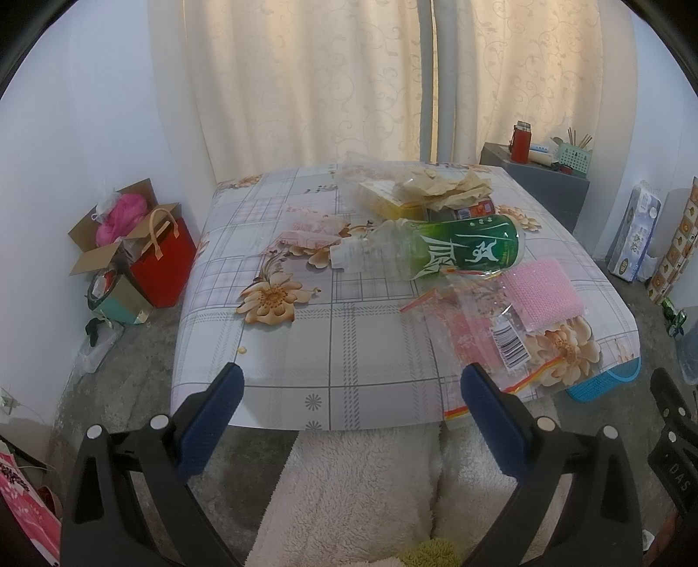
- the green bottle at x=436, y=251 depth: 274 mm
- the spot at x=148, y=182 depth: 917 mm
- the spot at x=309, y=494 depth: 182 mm
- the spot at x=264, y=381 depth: 234 mm
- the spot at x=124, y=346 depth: 842 mm
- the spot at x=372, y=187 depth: 420 mm
